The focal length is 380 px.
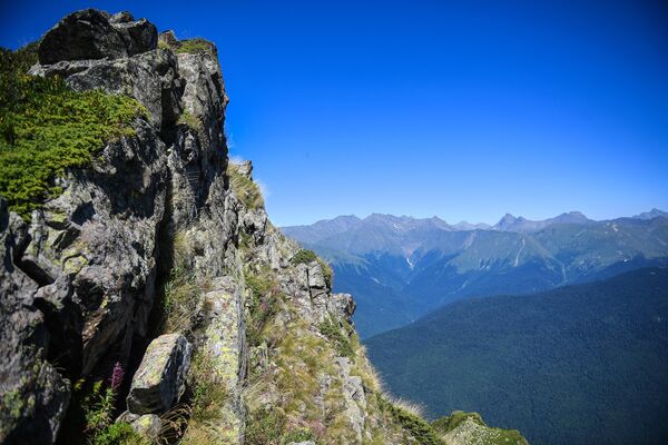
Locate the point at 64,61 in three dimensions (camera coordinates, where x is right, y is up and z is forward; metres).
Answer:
(-6.07, 3.62, 8.51)

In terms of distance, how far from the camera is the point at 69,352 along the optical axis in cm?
464

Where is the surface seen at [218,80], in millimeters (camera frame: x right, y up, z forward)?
(-5362, 6606, 17609)

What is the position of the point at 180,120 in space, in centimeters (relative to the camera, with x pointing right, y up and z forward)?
(-476, 317, 1177)

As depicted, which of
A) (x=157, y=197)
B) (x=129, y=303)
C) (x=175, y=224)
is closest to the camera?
(x=129, y=303)

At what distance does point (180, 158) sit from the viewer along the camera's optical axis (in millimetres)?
11188

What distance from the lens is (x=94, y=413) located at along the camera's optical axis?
4895 millimetres

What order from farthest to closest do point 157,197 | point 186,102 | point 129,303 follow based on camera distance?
point 186,102 > point 157,197 > point 129,303

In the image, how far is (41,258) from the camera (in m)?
4.48

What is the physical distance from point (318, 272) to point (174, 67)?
14.2 meters

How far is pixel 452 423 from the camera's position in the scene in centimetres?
2922

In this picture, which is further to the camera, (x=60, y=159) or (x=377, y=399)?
(x=377, y=399)

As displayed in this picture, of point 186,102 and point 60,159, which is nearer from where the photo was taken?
point 60,159

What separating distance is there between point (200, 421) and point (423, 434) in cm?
1367

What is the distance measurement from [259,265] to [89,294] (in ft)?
43.8

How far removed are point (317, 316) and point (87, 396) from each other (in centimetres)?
1510

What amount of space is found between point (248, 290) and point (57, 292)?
10.1m

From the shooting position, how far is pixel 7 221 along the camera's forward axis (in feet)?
13.8

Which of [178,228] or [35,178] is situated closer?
[35,178]

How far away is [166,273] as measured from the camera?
8250mm

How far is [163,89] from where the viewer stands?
10609mm

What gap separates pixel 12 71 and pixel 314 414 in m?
11.1

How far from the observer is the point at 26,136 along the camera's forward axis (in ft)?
17.8
